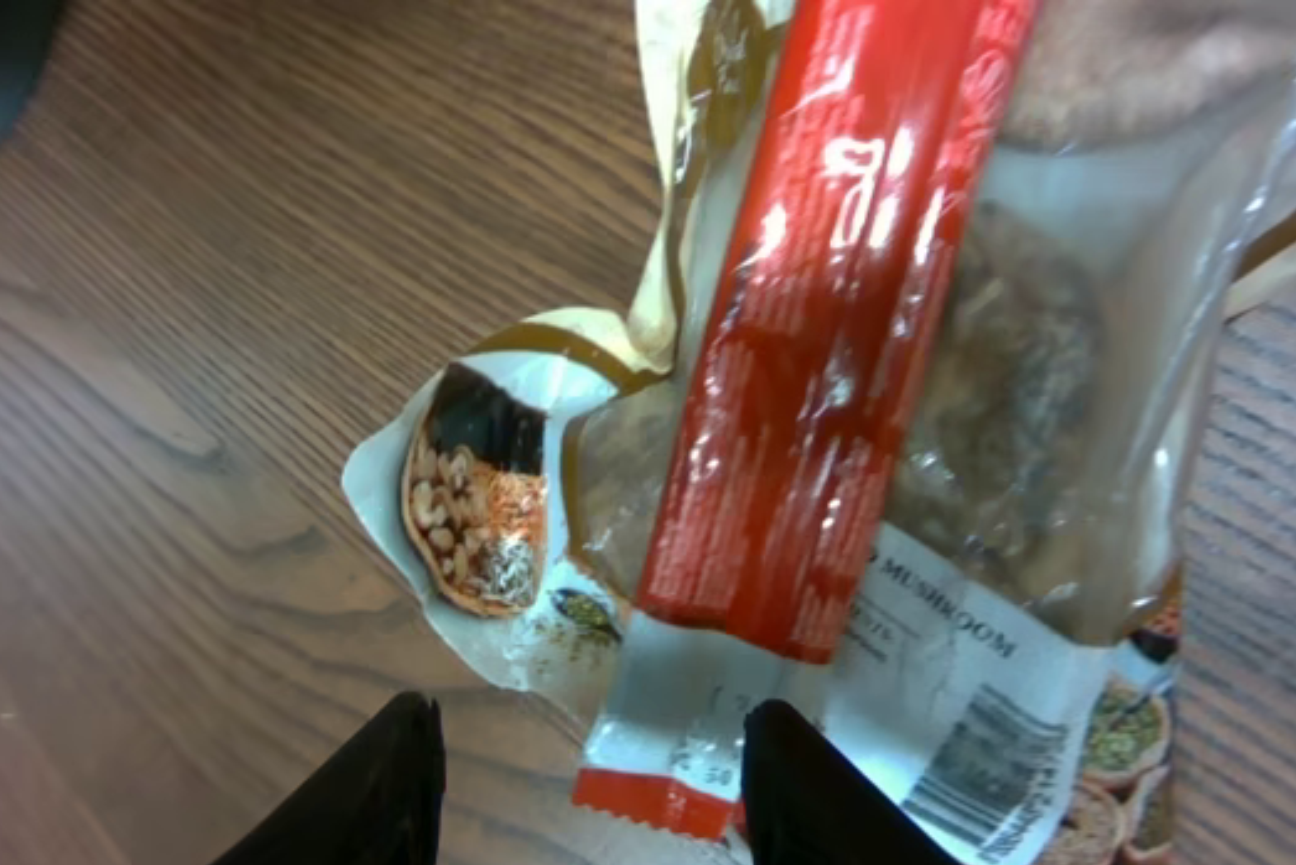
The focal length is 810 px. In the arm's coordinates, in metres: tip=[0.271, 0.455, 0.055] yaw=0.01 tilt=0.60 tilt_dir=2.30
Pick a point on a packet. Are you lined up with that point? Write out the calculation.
Packet: at (994, 690)
Spot straight below the gripper: (646, 700)
Gap right in the image ≈ 0.043 m
Gap up in the image ≈ 0.004 m
Image right, in the arm's axes = (cos(yaw), sin(yaw)) = (cos(0.01), sin(0.01)) = (1.000, 0.010)
Image up, in the arm's axes = (-sin(yaw), cos(yaw)) = (-0.010, 1.000)
Move = gap right · image right + gap up · image up = 0.043 · (1.000, 0.010) + 0.004 · (-0.010, 1.000) = (0.043, 0.004) m
Target = tip + move = (0.271, 0.455) + (0.043, 0.004) = (0.314, 0.459) m
Length of the move = √(0.043² + 0.004²) = 0.043 m
Lined up (within 0.02 m)? 0.043 ≥ 0.02, so no
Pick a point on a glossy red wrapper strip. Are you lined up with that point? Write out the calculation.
Glossy red wrapper strip: at (895, 70)
Spot straight below the gripper: (646, 700)
Gap right in the image ≈ 0.032 m
Gap up in the image ≈ 0.083 m
Image right, in the arm's axes = (cos(yaw), sin(yaw)) = (cos(0.01), sin(0.01)) = (1.000, 0.010)
Image up, in the arm's axes = (-sin(yaw), cos(yaw)) = (-0.010, 1.000)
Move = gap right · image right + gap up · image up = 0.032 · (1.000, 0.010) + 0.083 · (-0.010, 1.000) = (0.031, 0.083) m
Target = tip + move = (0.271, 0.455) + (0.031, 0.083) = (0.302, 0.538) m
Length of the move = √(0.031² + 0.083²) = 0.089 m
Lined up (within 0.02 m)? 0.089 ≥ 0.02, so no
